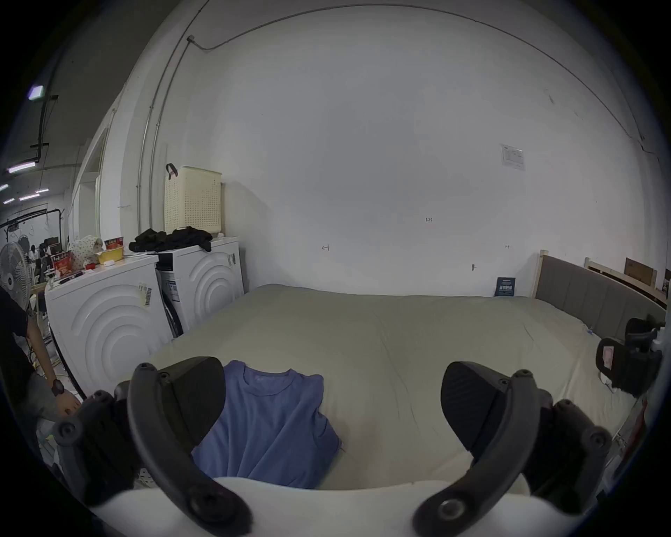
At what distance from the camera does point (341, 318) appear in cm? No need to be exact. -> about 88 centimeters
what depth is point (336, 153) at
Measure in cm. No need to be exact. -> about 112 centimeters
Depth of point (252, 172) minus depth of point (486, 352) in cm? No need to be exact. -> about 70 centimeters
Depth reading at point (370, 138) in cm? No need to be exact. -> about 105 centimeters
